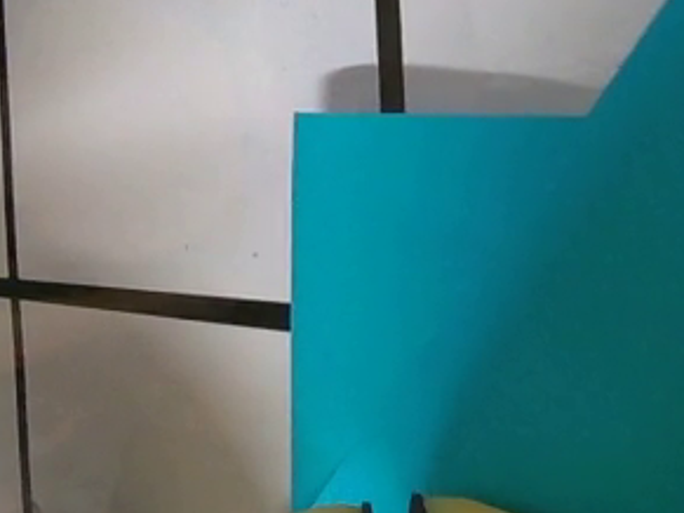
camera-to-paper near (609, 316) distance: 0.087 m
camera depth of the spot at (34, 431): 0.182 m
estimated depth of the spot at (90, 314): 0.164 m
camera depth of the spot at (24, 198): 0.177 m
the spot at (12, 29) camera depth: 0.175 m
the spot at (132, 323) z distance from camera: 0.155 m
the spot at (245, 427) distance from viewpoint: 0.136 m
